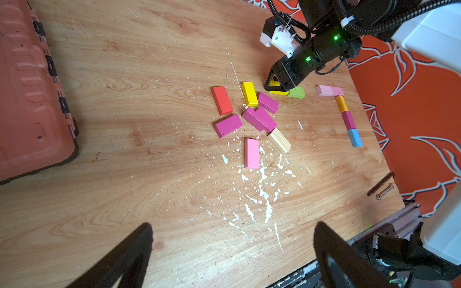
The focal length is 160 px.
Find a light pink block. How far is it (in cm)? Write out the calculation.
Position in the image: (252, 144)
Opposite edges: (251, 139), (251, 169)
Size in pixels = 169 - 139 = 30 px
Actual size ≈ 6.1 cm
Distance = focal length * actual size / size in pixels = 160 * 6.1 / 30 = 32.5 cm
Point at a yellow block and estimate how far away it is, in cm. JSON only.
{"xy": [252, 102], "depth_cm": 39.0}
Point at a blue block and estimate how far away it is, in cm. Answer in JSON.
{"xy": [353, 132], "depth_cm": 52.4}
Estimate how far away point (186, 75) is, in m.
0.355
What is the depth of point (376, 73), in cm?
64.5
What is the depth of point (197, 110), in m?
0.341
